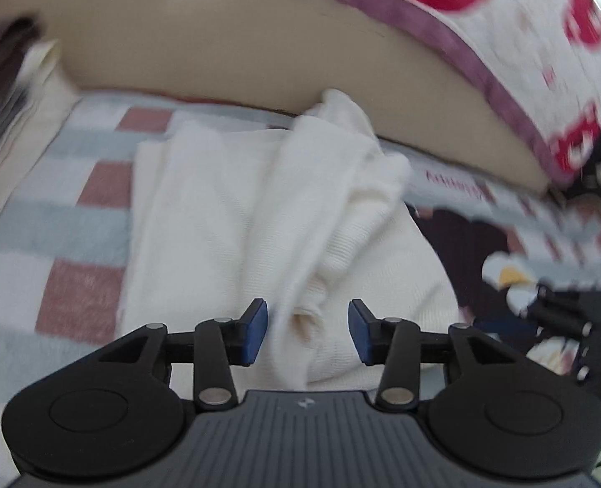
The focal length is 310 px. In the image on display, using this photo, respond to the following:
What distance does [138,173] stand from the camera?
0.280 meters

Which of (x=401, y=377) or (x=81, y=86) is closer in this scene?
(x=401, y=377)

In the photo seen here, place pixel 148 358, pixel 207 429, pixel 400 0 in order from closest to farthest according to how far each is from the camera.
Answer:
1. pixel 207 429
2. pixel 148 358
3. pixel 400 0

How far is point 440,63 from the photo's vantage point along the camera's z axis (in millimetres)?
396

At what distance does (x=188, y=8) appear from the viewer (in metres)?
0.349

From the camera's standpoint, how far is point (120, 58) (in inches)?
14.66

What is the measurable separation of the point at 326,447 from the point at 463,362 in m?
0.047

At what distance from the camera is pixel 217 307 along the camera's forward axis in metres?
0.217

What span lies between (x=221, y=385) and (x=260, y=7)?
479mm

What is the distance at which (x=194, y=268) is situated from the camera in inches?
9.10

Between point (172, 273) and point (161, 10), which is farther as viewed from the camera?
point (161, 10)

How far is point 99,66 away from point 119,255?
0.380 m

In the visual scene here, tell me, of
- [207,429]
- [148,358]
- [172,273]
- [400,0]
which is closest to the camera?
[207,429]

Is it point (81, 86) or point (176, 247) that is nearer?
point (176, 247)

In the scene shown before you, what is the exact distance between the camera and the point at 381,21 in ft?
1.160

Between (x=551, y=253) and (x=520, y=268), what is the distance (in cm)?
19.5

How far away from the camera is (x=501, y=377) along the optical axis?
61 millimetres

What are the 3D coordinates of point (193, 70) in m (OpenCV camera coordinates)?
(-0.173, -0.282, 0.421)

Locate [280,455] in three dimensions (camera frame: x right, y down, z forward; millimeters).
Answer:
(-4, 38, 46)

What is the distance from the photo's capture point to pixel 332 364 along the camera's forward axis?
0.624 ft

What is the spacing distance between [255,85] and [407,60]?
24.2cm

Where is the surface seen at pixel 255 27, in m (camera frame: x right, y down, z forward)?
(-0.069, -0.325, 0.377)

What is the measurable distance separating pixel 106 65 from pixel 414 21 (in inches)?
19.20
